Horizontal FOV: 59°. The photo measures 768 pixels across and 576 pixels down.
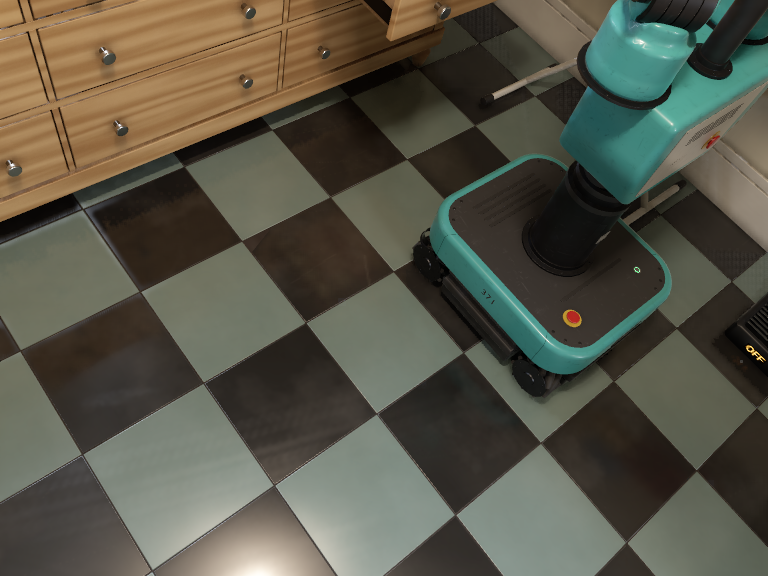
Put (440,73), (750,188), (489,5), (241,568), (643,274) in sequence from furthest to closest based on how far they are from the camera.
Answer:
(489,5) > (440,73) > (750,188) > (643,274) > (241,568)

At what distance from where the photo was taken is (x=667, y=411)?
185.9 cm

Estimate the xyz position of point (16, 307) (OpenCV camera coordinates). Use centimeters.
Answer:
(-88.9, 4.7, 165.5)

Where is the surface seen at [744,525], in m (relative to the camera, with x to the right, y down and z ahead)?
(0.911, 0.600, 1.729)

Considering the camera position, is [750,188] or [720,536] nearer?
[720,536]

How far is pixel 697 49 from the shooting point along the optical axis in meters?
1.231

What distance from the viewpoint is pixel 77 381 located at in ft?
5.220

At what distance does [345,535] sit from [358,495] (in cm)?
9.4

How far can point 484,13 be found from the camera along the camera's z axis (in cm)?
261.3

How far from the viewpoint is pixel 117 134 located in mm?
1645

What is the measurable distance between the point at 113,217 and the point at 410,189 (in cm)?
85.3

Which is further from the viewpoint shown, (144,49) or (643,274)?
(643,274)

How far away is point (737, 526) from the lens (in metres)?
1.724

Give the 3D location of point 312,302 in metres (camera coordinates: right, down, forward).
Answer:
(-0.190, 0.039, 1.820)

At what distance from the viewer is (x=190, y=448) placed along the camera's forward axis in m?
1.562

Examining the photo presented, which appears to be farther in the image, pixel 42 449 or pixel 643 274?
pixel 643 274

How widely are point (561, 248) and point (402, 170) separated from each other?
650mm

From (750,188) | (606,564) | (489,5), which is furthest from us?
(489,5)

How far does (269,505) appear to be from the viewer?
5.024 feet

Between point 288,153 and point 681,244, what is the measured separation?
4.182 feet

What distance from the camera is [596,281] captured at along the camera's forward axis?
1.735m

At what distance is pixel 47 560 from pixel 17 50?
1.024 meters

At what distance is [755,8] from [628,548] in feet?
3.940
